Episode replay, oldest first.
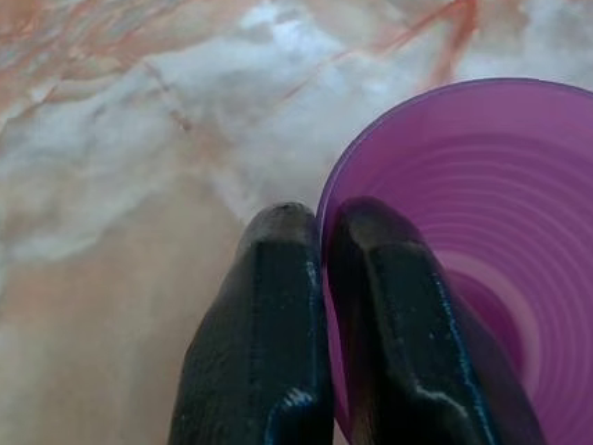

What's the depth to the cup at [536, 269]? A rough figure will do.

13cm

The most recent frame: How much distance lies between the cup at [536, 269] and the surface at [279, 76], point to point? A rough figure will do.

13cm

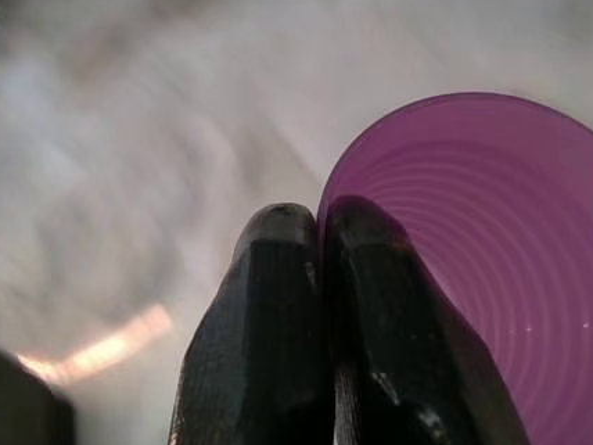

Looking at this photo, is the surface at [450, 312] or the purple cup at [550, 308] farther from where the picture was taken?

the purple cup at [550, 308]

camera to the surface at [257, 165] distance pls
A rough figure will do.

112cm

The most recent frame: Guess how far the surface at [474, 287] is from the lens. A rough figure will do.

15cm

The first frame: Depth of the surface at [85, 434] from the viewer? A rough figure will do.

17cm

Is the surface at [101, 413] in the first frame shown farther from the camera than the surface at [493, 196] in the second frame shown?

yes

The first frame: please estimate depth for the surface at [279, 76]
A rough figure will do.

22cm

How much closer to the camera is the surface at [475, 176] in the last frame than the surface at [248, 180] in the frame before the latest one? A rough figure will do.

6cm

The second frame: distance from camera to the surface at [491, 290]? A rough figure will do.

14cm

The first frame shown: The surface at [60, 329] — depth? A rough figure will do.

19cm

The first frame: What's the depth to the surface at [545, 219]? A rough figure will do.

13cm

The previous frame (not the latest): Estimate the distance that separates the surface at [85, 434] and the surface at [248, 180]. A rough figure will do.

10cm

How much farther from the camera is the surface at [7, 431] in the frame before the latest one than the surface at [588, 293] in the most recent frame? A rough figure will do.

4cm

